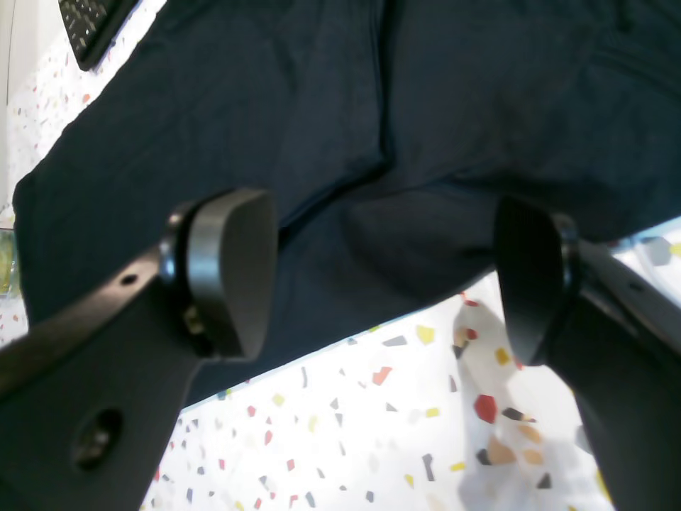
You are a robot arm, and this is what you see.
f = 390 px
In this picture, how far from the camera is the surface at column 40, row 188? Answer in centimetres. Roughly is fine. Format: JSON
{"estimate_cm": 56}

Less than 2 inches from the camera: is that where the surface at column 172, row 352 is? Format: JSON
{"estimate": false}

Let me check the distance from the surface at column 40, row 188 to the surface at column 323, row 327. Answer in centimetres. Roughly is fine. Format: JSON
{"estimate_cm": 51}

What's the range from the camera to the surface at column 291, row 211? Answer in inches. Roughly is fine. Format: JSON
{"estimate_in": 10}

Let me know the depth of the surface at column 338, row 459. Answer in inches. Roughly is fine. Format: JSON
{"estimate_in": 10}

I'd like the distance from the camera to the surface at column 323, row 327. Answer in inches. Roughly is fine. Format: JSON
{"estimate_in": 10}

